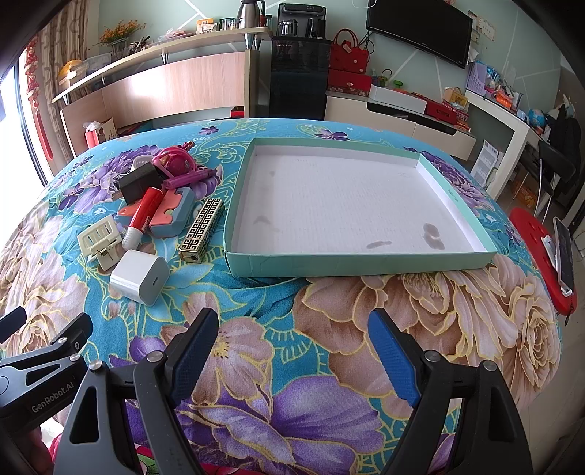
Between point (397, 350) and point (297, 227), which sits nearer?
point (397, 350)

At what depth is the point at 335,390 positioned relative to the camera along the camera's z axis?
128 millimetres

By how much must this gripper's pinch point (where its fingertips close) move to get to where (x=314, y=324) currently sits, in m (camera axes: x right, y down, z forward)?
(0.016, 0.018, 0.032)

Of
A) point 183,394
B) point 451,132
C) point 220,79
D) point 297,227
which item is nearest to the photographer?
point 183,394

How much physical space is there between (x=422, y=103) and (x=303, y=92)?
85.6cm

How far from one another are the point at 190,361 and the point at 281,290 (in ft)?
0.362

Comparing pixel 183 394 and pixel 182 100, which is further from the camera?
pixel 182 100

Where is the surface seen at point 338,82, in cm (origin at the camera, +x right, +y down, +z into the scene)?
(30.5, -111.4, 114.2)

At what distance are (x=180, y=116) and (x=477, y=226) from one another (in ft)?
6.206

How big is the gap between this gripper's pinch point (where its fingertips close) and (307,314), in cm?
4.1

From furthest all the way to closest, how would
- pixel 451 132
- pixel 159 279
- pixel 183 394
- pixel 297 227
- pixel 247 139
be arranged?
pixel 451 132, pixel 247 139, pixel 297 227, pixel 159 279, pixel 183 394

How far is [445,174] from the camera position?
344 mm

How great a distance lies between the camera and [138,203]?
0.218 meters

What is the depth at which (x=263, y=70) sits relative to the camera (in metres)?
1.118

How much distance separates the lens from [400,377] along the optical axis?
70mm

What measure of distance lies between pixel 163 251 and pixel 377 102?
1.506 meters

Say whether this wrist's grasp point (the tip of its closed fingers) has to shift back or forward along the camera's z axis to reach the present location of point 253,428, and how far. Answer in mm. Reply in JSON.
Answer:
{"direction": "back", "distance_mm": 21}

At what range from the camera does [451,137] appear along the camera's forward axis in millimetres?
1220

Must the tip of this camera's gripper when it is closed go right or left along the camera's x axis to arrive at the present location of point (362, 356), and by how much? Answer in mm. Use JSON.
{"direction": "right", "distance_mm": 51}

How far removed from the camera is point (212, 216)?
21.4 centimetres

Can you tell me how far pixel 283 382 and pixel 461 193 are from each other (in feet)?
1.319

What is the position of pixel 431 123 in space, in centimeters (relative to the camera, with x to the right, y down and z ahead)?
(100.6, -91.9, 118.4)

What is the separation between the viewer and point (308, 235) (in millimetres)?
219

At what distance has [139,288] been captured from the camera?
143 millimetres

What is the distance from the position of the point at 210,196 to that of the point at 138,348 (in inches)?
7.68

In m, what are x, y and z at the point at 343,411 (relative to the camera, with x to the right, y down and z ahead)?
(0.034, 0.107, 0.118)

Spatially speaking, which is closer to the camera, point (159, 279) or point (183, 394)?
point (183, 394)
